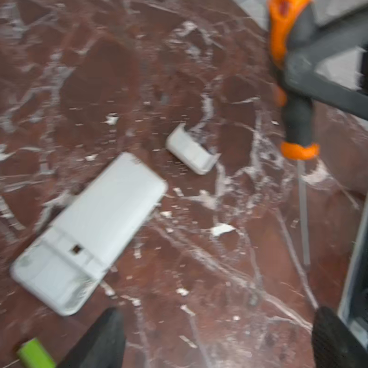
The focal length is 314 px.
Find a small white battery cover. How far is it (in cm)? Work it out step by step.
Position in the image: (192, 156)
Endpoints: (171, 132), (211, 169)
Apparent span = √((211 − 171)² + (169 − 132)²) = 54 px
Physical span ≈ 5.9 cm
Distance from the camera = focal length × physical span ÷ apparent span = 314 × 5.9 ÷ 54 = 34.3 cm
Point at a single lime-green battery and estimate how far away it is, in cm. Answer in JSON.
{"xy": [35, 361], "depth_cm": 19.6}
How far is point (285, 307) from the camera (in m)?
0.312
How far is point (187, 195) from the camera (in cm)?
32.7
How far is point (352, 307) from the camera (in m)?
0.349
